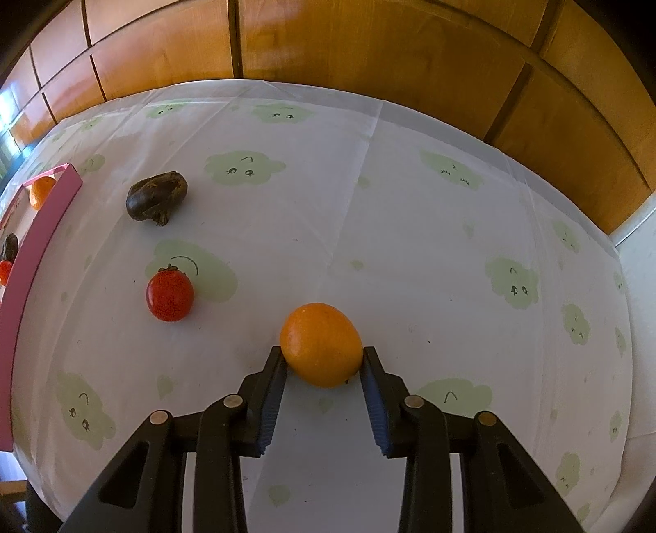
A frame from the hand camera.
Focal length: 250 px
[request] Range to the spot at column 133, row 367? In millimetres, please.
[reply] about 110 mm
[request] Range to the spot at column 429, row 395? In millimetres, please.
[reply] about 123 mm
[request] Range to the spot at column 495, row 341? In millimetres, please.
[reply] about 139 mm
